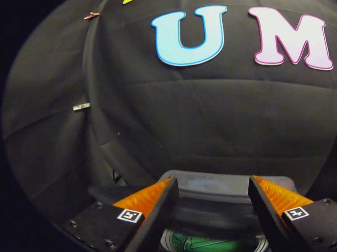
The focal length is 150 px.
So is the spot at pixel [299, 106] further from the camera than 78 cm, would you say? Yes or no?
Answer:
No.
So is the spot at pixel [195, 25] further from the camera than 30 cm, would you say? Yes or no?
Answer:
Yes.
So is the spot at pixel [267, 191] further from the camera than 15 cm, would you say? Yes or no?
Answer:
No.
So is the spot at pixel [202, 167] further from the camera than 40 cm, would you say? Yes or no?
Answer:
Yes.
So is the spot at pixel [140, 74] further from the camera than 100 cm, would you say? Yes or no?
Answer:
No.
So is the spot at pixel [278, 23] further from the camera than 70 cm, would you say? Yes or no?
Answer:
No.
